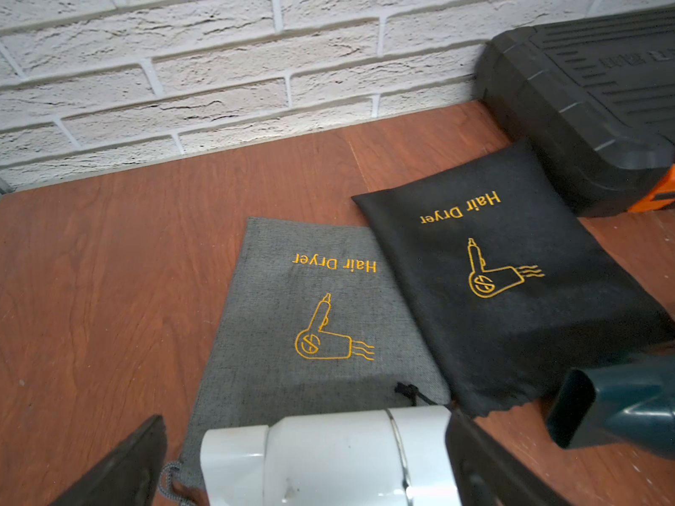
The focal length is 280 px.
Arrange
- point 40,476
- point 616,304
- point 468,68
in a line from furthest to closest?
point 468,68
point 616,304
point 40,476

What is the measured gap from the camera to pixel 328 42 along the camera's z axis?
395 millimetres

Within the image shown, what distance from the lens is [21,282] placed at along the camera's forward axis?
302 millimetres

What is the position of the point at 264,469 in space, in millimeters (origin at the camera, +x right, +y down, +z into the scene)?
(-43, 117, 157)

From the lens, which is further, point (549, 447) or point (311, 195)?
point (311, 195)

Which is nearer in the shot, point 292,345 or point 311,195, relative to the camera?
point 292,345

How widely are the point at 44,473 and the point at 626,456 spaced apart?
1.472ft

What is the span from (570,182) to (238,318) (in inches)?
14.55

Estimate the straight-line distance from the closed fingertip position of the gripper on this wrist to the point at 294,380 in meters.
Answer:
0.160

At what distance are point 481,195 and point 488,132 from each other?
0.453 ft

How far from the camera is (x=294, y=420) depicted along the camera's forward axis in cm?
18.3

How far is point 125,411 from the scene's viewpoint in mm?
229

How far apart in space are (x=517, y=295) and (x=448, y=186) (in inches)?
5.56

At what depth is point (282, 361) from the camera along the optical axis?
25.1 cm

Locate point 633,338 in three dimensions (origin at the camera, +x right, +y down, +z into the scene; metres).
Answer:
(0.249, 0.069, 0.268)

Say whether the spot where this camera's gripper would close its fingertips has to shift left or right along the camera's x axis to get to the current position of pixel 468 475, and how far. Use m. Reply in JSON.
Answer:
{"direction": "right", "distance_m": 0.047}

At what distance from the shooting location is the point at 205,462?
0.159 meters

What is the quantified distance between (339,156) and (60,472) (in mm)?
428

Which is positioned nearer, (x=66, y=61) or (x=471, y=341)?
(x=471, y=341)

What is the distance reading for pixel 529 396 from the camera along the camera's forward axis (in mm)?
241

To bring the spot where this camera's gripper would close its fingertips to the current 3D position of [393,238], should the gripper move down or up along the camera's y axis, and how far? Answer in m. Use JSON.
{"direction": "up", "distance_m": 0.067}

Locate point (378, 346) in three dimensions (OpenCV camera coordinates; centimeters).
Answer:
(3.5, 8.0, 25.9)

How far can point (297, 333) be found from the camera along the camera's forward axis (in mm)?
265

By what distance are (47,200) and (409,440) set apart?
0.538 metres

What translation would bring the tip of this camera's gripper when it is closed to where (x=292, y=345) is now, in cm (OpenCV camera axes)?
(-3.4, 2.8, 16.6)

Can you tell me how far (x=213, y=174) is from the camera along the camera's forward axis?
396 millimetres

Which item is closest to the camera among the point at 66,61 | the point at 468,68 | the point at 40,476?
the point at 40,476
